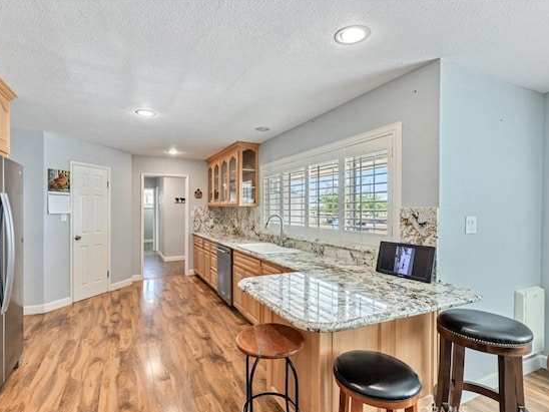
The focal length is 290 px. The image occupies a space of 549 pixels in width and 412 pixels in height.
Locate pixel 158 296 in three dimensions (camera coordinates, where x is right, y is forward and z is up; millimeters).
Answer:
(-1805, 4407, -1399)

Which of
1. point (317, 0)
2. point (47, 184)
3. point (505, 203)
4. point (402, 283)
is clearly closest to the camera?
point (317, 0)

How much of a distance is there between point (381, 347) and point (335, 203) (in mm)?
1385

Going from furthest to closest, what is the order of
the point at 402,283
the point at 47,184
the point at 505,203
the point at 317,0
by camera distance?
1. the point at 47,184
2. the point at 505,203
3. the point at 402,283
4. the point at 317,0

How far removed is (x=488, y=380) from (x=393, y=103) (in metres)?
2.16

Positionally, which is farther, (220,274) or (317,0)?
(220,274)

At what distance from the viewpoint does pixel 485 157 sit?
221 cm

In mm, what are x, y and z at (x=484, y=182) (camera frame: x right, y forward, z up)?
(1518, 2208, 167)

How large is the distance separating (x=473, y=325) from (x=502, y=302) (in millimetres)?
1069

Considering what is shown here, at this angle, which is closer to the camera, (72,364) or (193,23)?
(193,23)

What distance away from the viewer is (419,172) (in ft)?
6.82

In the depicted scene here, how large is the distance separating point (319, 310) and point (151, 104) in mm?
2343

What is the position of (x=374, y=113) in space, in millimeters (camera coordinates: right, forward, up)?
(804, 2426, 751)

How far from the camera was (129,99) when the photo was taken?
8.29 feet

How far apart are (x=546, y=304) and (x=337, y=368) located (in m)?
2.37

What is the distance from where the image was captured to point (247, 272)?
10.9 feet

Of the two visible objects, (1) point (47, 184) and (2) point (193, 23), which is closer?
(2) point (193, 23)

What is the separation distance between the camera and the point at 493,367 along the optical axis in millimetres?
2241

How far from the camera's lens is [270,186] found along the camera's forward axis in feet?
13.3

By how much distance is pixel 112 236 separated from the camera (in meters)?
4.77

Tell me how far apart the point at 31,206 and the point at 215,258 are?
2.51m

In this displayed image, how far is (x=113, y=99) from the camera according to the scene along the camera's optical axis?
252 centimetres

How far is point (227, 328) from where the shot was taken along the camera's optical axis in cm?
329
